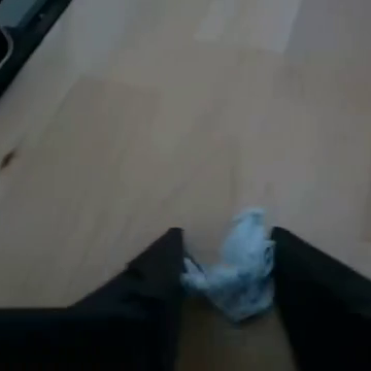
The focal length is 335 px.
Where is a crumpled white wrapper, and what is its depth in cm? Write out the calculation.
Location: (233, 270)
Opposite edges: (208, 298), (274, 244)
Size in the image = √((274 - 208)² + (298 - 244)²) = 85 px
True size ≈ 2.5 cm
Depth = focal length × true size / size in the image = 335 × 2.5 / 85 = 9.9 cm
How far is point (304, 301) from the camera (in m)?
0.078
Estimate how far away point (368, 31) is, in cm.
14.6
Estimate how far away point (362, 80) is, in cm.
13.5
